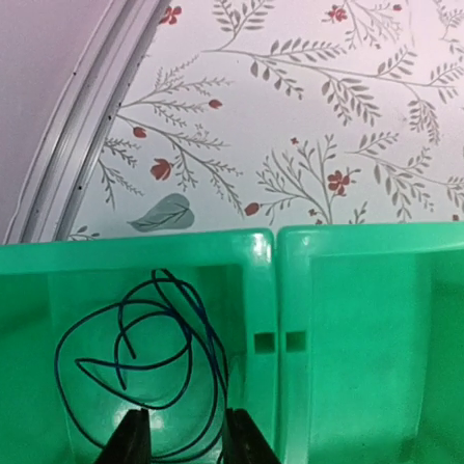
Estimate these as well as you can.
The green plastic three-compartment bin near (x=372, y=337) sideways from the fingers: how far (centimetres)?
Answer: Should be 10.4 centimetres right.
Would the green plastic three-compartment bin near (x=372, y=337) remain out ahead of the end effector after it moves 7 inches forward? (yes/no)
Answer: No.
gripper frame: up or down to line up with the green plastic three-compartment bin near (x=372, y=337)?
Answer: It's down in the gripper's frame.
